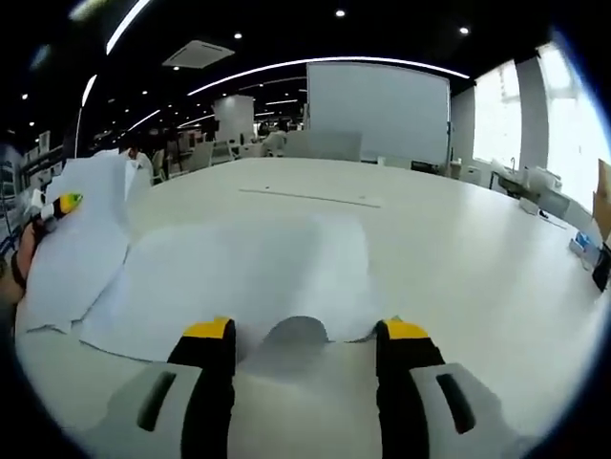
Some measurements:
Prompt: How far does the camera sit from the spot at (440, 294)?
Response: I'd estimate 141 mm.

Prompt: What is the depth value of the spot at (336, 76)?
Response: Depth: 916 mm.

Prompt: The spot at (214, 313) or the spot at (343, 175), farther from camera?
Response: The spot at (343, 175) is the more distant one.

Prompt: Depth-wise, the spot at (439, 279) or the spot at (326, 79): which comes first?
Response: Should be the spot at (439, 279).

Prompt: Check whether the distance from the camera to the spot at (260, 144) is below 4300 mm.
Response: Yes.

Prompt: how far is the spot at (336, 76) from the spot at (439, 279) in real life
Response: Estimated: 1222 mm.

